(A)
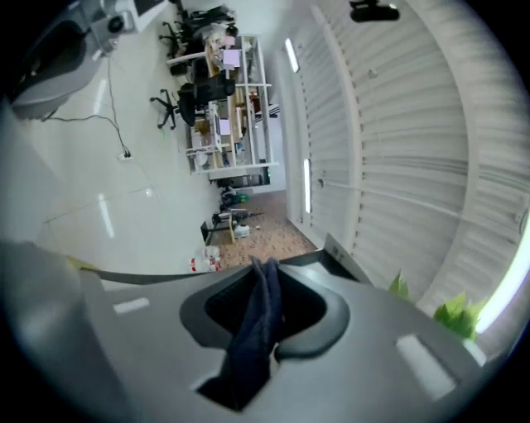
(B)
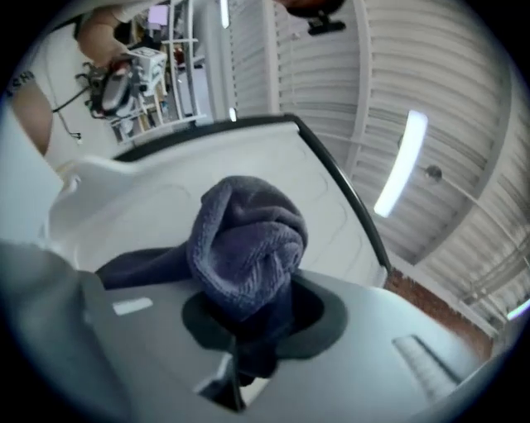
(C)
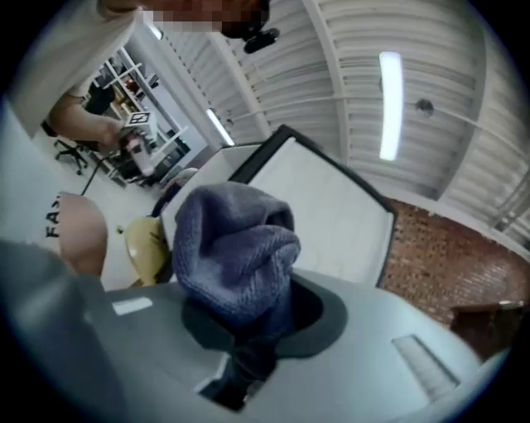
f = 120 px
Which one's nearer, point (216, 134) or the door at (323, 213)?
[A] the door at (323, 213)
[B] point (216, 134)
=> A
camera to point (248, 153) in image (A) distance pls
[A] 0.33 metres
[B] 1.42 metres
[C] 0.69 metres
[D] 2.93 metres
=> D
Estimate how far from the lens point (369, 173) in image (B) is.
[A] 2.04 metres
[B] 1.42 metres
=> B
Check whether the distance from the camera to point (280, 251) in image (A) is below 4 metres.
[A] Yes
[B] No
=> A
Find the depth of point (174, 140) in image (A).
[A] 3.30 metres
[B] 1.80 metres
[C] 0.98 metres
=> B
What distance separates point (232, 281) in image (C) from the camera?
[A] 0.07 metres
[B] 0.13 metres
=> A
